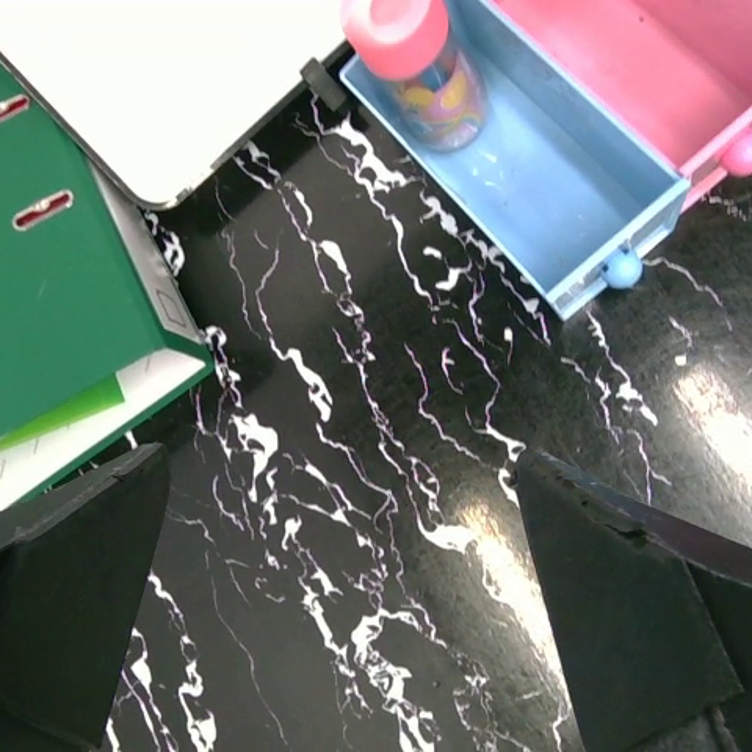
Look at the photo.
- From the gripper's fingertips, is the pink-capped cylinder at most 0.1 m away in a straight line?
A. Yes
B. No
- B
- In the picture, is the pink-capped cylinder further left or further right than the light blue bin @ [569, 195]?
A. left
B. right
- A
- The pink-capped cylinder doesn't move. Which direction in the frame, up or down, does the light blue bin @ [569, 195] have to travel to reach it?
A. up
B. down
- A
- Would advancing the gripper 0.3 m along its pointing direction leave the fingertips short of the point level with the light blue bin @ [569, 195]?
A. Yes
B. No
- B
